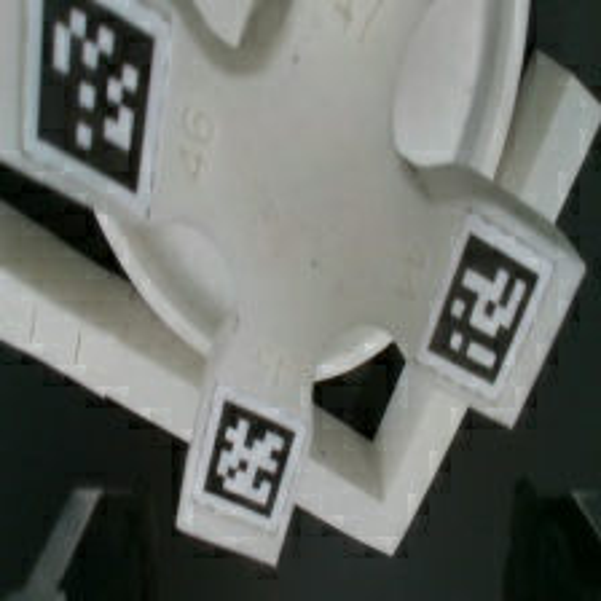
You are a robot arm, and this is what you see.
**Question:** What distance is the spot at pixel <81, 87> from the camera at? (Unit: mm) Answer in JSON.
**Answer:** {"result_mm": 83}

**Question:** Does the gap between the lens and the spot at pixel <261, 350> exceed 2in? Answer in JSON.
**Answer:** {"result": true}

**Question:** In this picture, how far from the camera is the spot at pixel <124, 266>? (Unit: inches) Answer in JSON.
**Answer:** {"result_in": 7.8}

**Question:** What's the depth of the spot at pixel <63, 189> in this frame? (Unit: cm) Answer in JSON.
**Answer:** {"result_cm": 8.9}

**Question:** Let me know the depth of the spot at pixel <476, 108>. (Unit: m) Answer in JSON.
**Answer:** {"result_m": 0.204}

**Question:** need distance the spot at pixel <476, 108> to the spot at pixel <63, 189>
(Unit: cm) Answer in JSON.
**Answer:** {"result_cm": 17.9}

